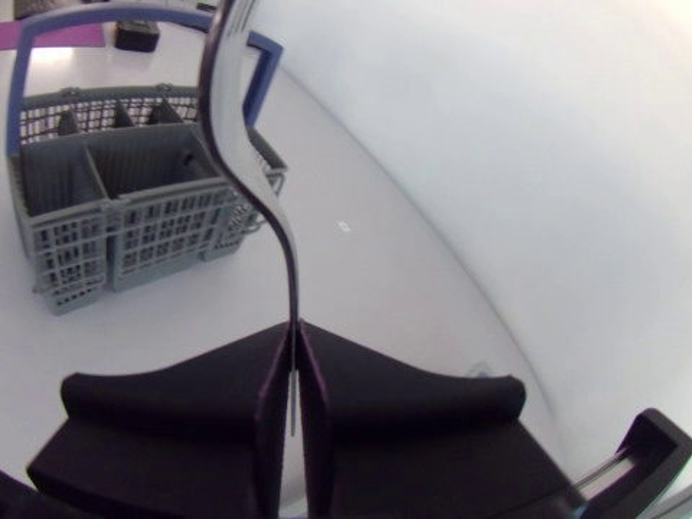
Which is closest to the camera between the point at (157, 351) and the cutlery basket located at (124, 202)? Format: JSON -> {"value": "cutlery basket located at (124, 202)"}
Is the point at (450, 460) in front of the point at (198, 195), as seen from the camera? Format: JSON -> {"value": true}
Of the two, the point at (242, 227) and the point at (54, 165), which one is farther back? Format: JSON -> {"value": "point at (242, 227)"}
